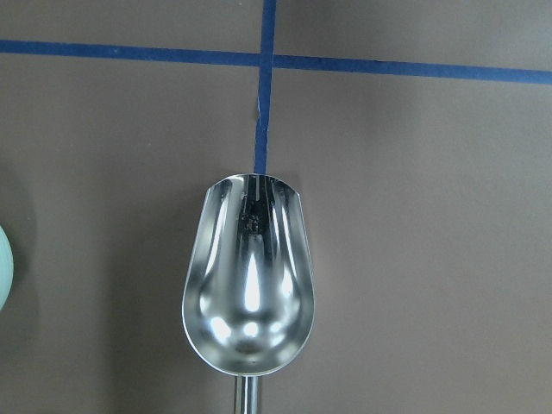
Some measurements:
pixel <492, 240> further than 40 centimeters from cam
no
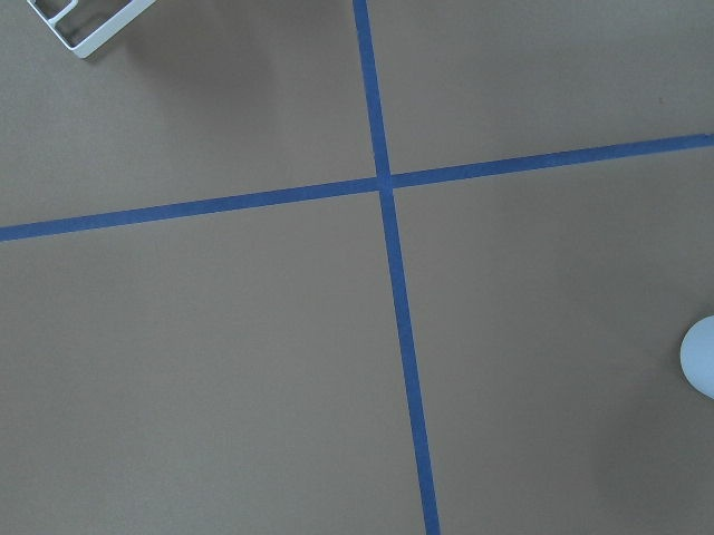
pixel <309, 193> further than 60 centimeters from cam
no
